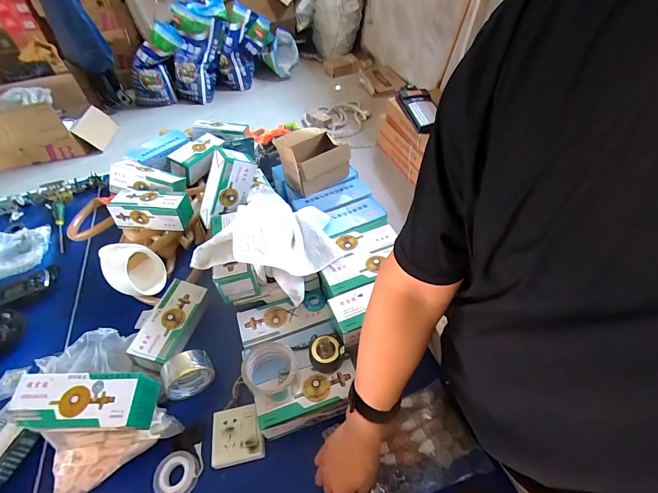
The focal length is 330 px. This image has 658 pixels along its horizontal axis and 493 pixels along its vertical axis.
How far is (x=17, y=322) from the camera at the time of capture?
76.5 centimetres

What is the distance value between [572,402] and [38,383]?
69.1 cm

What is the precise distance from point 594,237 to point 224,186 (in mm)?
676

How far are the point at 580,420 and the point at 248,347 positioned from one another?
0.51 meters

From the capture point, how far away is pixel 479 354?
1.205 ft

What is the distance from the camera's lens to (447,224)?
0.31 metres

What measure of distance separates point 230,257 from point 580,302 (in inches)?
20.78

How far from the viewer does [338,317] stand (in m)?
0.57

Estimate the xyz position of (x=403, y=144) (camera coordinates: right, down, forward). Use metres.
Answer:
(0.578, -0.792, 2.535)

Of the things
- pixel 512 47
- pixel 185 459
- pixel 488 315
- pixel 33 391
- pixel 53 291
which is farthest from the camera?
pixel 53 291

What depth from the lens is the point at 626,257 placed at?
0.20 metres

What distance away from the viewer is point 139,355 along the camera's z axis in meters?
0.62

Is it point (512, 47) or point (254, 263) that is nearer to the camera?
point (512, 47)

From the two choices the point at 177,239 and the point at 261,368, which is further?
the point at 177,239

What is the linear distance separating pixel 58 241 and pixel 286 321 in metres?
0.81

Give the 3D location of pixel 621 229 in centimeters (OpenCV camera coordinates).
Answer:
(17.8, -1.0, 19.8)

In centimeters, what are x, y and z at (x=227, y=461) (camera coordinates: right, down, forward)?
(-17.1, 36.0, 54.4)

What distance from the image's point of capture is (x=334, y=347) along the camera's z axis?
1.850ft

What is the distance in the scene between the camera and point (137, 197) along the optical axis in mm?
843

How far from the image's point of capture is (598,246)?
0.687ft

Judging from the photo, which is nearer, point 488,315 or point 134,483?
point 488,315

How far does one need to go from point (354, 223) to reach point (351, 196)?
9.4cm

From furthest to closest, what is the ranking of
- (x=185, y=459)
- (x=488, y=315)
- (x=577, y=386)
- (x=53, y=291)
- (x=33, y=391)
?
(x=53, y=291), (x=185, y=459), (x=33, y=391), (x=488, y=315), (x=577, y=386)
